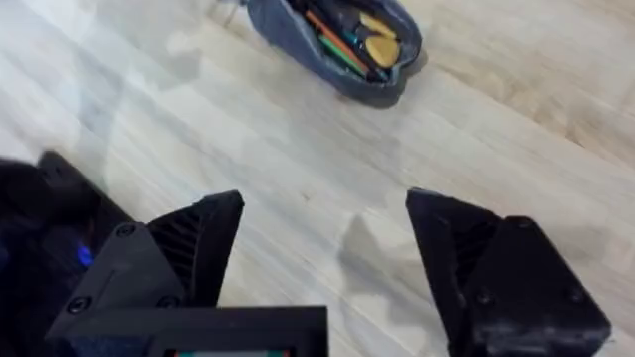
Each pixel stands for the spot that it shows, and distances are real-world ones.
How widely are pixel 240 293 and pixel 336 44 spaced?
1.066 ft

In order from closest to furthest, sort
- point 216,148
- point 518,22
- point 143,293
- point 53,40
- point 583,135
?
point 143,293 < point 583,135 < point 518,22 < point 216,148 < point 53,40

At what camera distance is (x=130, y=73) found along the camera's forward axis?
53.7 centimetres

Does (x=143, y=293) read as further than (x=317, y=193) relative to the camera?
No

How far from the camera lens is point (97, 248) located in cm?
51.2

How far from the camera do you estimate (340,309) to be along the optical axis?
42.4cm

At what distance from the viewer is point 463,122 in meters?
0.41

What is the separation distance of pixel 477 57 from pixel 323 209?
9.78 inches

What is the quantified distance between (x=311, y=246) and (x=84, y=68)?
448 millimetres

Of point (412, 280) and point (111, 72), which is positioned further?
point (111, 72)

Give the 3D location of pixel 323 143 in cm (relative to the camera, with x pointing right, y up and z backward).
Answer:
(0.8, 4.4, -44.9)

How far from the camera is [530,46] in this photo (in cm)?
39.4

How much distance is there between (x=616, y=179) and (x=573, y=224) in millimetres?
61

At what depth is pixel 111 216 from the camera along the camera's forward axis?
20.15 inches

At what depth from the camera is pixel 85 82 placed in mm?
558

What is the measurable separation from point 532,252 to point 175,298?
0.381 feet

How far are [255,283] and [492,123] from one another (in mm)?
336

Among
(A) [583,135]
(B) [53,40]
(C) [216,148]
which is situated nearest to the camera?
(A) [583,135]

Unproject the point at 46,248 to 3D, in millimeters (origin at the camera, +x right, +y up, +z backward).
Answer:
(-394, -103, -536)

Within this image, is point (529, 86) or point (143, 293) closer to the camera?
point (143, 293)

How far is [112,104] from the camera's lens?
0.54m

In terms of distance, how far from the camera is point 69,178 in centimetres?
52.6

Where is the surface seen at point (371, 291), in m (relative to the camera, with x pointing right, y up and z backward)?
(0.062, -0.129, -0.417)
